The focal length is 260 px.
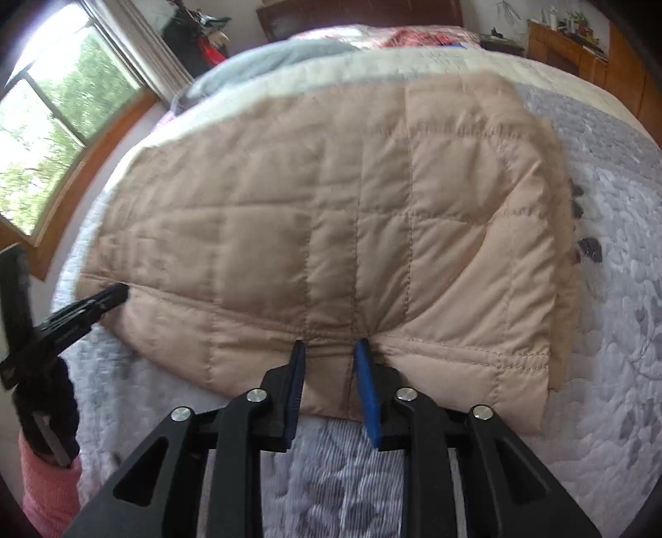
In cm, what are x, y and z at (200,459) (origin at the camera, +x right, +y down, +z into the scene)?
(-4.1, 5.6, 5.7)

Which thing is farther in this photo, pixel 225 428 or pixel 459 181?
pixel 459 181

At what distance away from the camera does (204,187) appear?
188mm

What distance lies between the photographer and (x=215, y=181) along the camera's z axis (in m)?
0.18

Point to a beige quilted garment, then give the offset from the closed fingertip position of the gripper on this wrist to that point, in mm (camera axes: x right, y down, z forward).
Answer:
[331,186], offset (-1, -94, 18)

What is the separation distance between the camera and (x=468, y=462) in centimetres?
5.4

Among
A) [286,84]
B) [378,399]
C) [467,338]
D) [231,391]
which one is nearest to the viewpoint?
[378,399]

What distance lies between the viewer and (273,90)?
0.33m

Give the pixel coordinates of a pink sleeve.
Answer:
(45, 488)

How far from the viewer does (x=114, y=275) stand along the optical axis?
0.21 metres

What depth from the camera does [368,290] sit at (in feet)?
0.41

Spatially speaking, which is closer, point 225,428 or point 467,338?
point 225,428

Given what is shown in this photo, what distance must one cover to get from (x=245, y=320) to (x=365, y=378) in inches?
3.24

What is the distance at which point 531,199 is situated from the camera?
0.315 ft

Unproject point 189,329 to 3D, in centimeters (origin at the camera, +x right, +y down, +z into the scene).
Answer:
(-9.7, 3.3, 15.2)

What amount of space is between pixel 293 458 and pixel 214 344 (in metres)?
0.08

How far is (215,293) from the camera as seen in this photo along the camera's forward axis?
0.15 meters

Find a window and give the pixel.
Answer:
[62,123]

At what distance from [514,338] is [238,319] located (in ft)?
0.49
